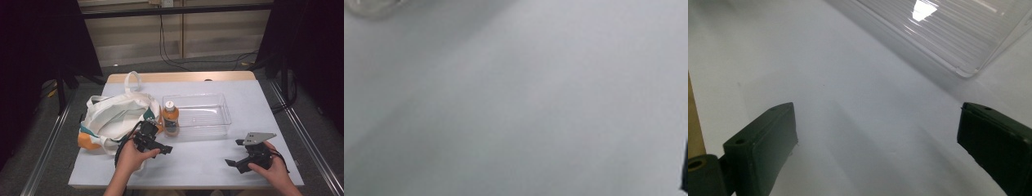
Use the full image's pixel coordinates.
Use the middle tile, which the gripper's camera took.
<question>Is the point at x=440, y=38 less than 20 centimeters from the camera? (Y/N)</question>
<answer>Y</answer>
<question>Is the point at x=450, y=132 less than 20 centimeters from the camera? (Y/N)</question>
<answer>Y</answer>
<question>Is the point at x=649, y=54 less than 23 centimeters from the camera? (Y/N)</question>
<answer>Y</answer>
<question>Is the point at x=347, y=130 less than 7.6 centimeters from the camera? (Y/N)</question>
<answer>N</answer>
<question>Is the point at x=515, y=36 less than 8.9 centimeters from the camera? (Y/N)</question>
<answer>N</answer>
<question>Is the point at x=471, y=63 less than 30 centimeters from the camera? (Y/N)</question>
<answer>Y</answer>
